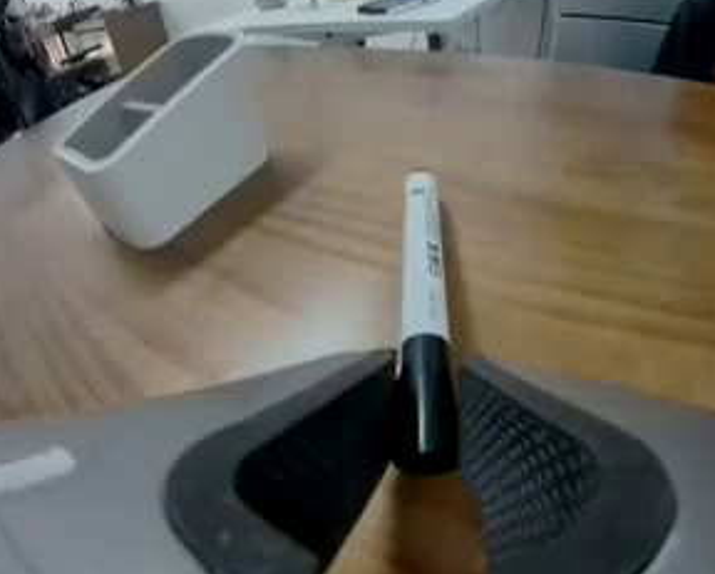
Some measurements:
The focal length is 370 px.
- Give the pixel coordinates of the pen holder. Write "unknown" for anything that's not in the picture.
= [160, 142]
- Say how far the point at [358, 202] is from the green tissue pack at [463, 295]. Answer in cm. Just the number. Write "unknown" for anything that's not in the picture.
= unknown
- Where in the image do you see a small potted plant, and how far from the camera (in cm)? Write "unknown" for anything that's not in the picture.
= unknown
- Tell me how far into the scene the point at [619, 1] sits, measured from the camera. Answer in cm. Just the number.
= 57.3
